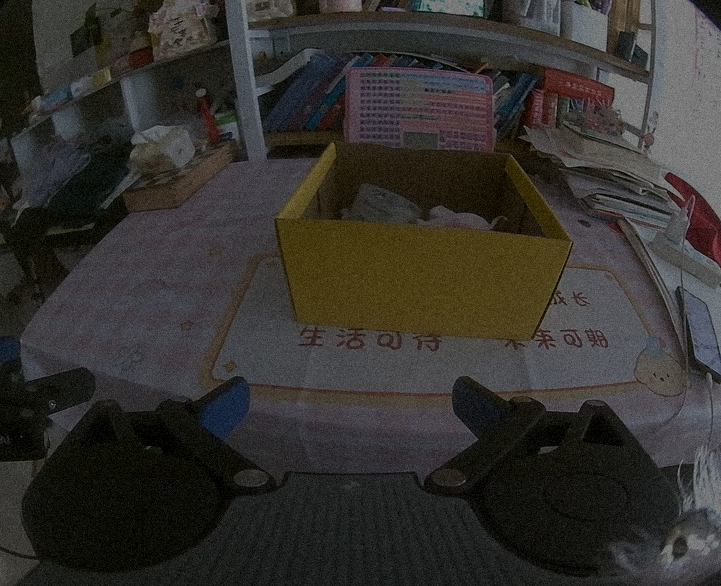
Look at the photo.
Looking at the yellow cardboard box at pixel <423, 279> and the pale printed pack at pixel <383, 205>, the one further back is the pale printed pack.
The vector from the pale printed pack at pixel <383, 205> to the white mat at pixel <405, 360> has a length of 186 millimeters.
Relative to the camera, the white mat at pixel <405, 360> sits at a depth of 299 millimeters.
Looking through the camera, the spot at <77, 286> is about 415 millimeters away.
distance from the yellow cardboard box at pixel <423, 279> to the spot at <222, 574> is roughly 259 millimeters
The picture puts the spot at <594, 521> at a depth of 36 millimeters.
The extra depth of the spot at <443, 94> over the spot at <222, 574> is 566 millimeters.
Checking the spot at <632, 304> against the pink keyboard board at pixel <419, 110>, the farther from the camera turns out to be the pink keyboard board at pixel <419, 110>.
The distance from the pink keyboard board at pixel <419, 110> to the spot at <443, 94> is 66 millimeters.
